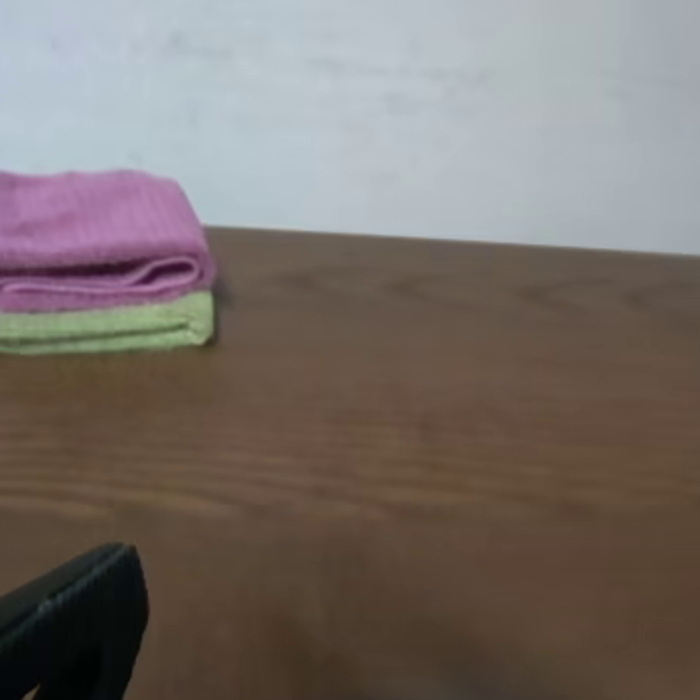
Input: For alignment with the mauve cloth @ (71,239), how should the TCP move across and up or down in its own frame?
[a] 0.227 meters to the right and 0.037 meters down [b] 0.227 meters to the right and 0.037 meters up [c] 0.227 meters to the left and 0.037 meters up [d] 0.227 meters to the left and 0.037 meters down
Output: d
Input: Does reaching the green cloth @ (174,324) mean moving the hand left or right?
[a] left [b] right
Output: a
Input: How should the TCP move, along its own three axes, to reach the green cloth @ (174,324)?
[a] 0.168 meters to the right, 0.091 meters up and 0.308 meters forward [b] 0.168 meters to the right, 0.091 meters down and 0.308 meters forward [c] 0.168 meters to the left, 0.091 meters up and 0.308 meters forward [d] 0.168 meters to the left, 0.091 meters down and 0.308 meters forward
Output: d
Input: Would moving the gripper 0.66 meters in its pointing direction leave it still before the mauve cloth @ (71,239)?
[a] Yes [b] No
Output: b
